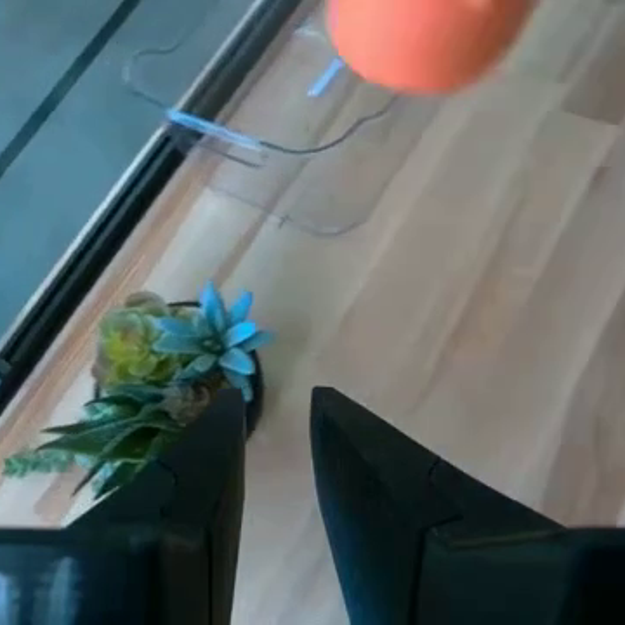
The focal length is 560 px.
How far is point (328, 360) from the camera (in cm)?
36.1
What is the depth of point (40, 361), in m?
0.425
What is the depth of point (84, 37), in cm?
203.0
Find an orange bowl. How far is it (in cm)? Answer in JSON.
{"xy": [427, 35], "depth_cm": 20.6}
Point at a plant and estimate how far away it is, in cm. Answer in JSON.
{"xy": [167, 363], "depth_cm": 30.4}
